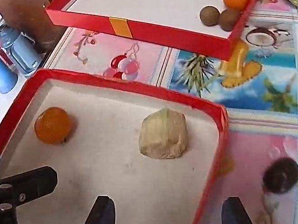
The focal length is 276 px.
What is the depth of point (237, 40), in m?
0.276
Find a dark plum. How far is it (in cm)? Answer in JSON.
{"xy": [280, 176], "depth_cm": 18.1}
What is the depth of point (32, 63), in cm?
144.8
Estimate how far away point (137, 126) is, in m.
0.244
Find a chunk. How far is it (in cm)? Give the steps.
Position in the image: (162, 133)
Endpoints: (139, 133), (188, 133)
Size in pixels = 188 − 139 = 49 px
Real size ≈ 3.7 cm
Depth = focal length × real size ÷ size in pixels = 276 × 3.7 ÷ 49 = 20.8 cm
